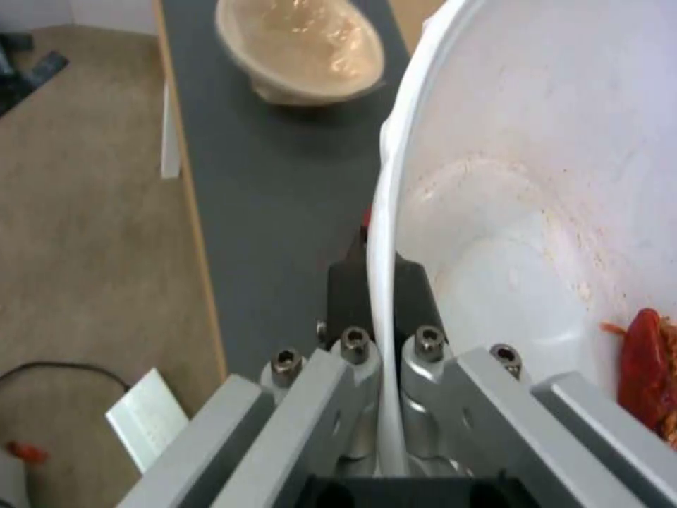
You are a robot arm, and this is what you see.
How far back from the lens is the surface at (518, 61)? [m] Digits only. 0.168
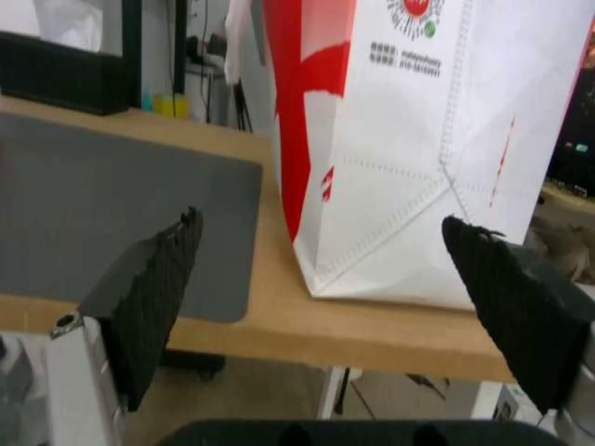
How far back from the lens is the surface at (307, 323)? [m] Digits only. 0.253
